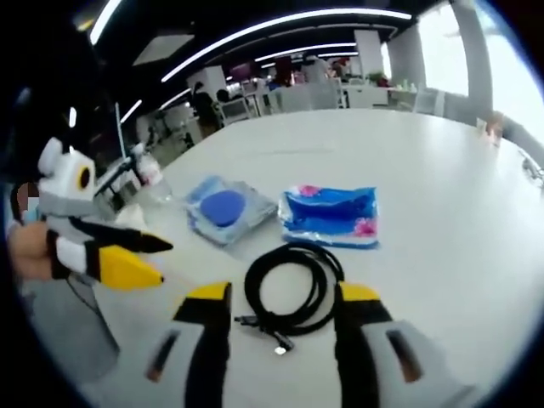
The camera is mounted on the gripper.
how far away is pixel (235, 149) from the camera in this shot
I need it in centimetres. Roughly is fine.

It's 60 cm away.

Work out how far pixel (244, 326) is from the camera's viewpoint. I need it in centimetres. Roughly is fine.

Estimated at 15 cm.

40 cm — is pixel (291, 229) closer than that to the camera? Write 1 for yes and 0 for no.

1

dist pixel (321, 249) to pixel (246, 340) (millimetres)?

~129 mm

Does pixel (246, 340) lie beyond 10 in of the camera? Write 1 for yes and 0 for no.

0

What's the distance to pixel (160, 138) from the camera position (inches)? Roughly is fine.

I'd say 173 in.

